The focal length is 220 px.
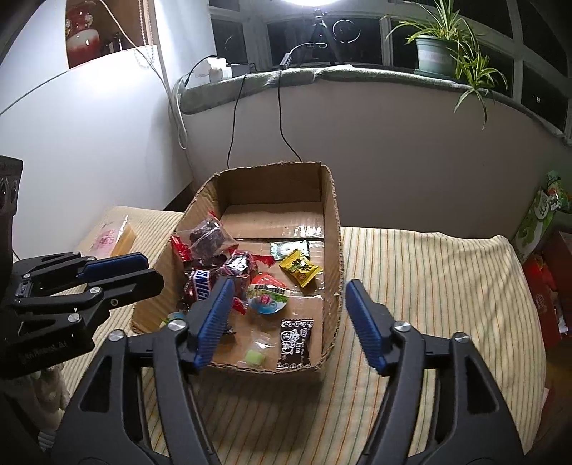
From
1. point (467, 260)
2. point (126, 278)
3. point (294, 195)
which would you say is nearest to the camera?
point (126, 278)

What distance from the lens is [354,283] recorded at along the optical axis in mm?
107

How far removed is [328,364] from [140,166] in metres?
0.644

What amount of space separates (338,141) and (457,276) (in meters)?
0.412

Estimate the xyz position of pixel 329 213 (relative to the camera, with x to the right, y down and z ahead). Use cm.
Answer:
(4.9, -1.4, 25.5)

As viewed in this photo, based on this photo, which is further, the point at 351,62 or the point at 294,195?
the point at 351,62

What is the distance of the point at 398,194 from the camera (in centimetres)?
53.9

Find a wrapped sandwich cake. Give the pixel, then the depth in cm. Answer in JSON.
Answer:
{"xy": [114, 236], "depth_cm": 27.4}

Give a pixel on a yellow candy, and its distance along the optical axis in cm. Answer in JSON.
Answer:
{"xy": [300, 268], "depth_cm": 22.7}

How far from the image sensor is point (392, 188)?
0.534 m

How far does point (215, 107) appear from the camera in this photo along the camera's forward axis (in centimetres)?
52.7

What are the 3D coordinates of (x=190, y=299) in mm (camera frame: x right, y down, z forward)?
(-98, 75, 199)

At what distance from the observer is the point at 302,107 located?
0.468 m

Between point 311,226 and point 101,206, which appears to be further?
point 101,206

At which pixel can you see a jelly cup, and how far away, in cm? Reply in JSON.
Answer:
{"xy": [267, 297], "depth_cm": 19.2}

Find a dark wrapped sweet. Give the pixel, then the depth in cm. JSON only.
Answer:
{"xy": [295, 343], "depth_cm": 16.3}

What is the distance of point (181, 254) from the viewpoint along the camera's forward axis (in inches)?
8.50

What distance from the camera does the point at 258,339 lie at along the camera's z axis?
0.180 meters

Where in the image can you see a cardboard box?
(332, 221)

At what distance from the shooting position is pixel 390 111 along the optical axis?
411 mm

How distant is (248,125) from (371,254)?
1.518ft

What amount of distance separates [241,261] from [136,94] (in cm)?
59.2
